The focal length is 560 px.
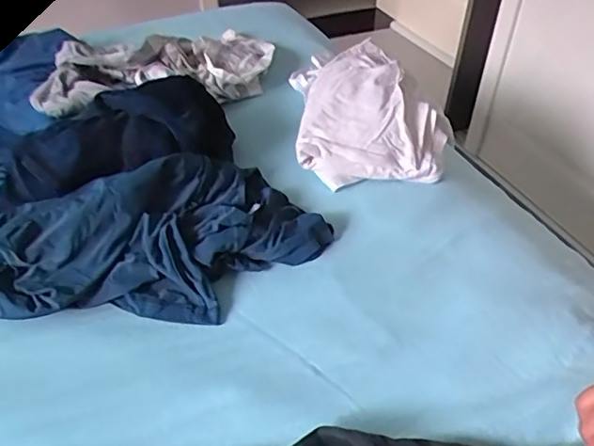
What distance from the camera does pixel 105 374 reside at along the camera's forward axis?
18.59 inches

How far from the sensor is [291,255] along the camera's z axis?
55.7cm

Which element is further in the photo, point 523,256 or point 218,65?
point 218,65

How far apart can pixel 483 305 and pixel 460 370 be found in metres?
0.081

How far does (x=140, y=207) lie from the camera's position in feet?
1.831

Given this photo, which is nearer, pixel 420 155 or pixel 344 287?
pixel 344 287

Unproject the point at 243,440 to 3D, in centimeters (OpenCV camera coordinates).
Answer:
(-4.1, 16.6, 42.8)

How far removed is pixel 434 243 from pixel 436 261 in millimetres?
24

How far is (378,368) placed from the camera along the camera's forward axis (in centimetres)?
47.9

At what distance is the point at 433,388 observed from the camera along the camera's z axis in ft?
1.526

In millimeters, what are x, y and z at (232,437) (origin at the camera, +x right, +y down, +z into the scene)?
(-49, 164, 430)

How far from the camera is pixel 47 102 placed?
65.9 centimetres

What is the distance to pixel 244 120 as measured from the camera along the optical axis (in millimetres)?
820

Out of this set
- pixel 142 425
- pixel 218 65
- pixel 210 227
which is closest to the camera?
pixel 142 425

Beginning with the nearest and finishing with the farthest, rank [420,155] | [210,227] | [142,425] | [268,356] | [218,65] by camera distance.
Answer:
[142,425], [268,356], [210,227], [420,155], [218,65]

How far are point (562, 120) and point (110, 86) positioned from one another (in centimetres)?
135.8

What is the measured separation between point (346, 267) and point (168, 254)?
17.6cm

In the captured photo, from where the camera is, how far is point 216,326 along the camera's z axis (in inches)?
20.03

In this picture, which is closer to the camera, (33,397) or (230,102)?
(33,397)

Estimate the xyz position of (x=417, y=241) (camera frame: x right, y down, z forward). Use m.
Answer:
(0.127, 0.019, 0.588)

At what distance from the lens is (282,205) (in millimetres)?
603

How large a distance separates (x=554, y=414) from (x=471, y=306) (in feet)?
0.406

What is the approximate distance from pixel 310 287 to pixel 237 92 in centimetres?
35.5
